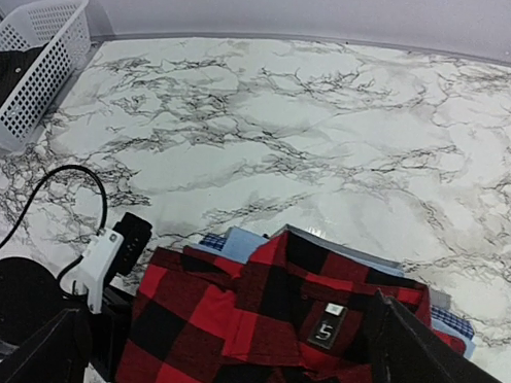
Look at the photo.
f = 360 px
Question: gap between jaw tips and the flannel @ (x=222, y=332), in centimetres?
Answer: 15.2

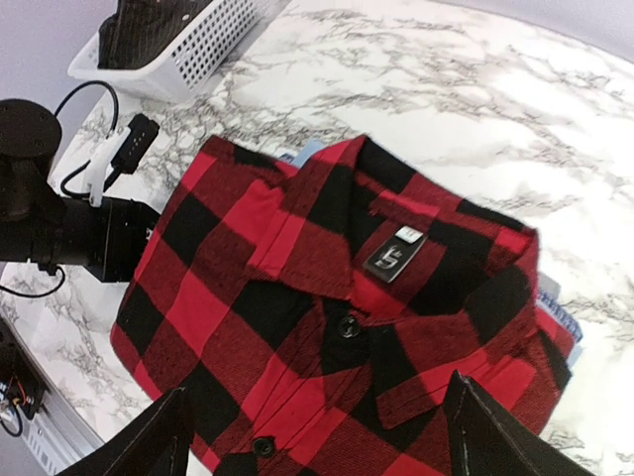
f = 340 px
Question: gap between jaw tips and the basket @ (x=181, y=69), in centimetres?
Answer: 41.3

